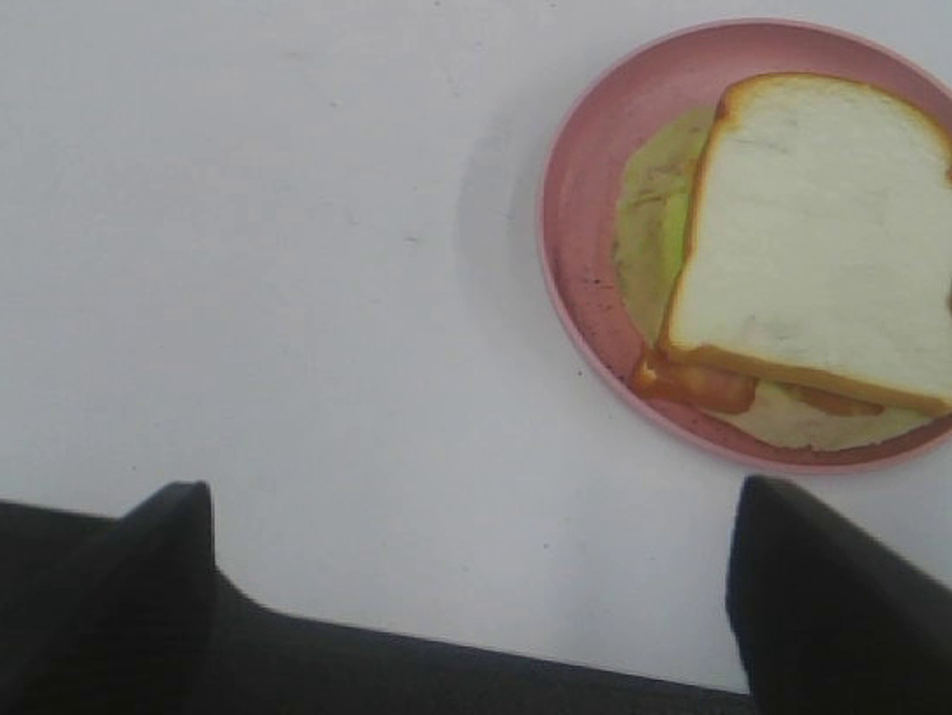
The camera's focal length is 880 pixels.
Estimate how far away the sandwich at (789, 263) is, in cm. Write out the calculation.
True span ≈ 15.4 cm
Edge pixels: (782, 74), (796, 445)
Apparent span = √((796 − 782)² + (445 − 74)²) = 371 px
Depth = focal length × true span / apparent span = 880 × 15.4 / 371 = 36.5 cm
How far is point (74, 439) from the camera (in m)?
0.37
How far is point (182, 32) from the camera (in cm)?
43.8
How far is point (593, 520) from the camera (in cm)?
35.8
